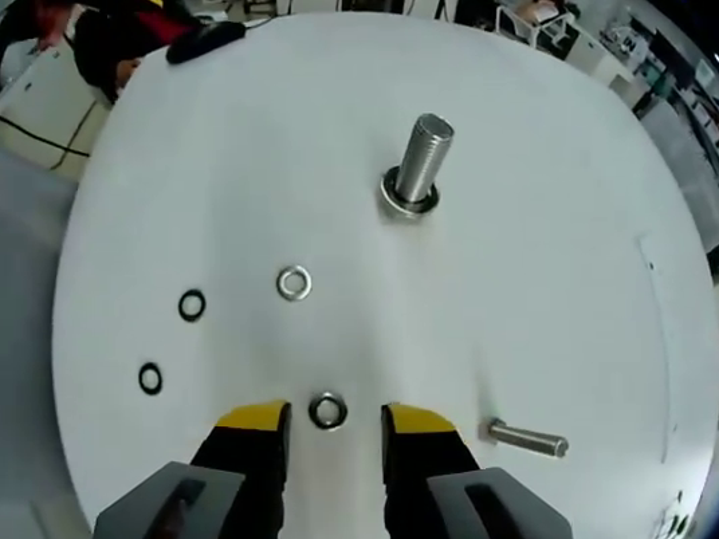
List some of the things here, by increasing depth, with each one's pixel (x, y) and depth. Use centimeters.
- silver metal bolt: [535, 437], 8.5 cm
- silver metal washer: [321, 400], 13.5 cm
- silver metal bolt: [408, 188], 14.2 cm
- silver metal washer: [407, 209], 15.0 cm
- black rubber ring: [432, 197], 15.2 cm
- silver metal washer: [301, 272], 15.6 cm

